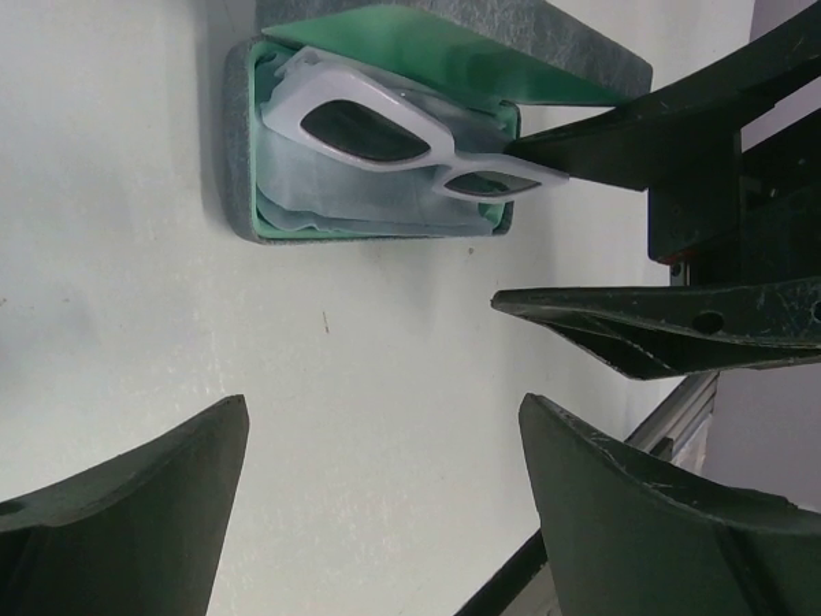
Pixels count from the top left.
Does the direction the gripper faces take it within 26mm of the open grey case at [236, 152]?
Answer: nope
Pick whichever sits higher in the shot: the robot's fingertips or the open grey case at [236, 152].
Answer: the open grey case at [236, 152]
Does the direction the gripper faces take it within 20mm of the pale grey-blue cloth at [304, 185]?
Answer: nope
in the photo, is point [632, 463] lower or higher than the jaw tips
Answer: lower
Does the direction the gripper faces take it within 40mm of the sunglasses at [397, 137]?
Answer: yep
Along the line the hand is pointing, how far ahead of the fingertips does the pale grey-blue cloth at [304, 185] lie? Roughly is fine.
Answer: 0.09m
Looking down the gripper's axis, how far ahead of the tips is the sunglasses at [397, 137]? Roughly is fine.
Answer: 0.11m
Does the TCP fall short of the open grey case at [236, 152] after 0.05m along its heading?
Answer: yep
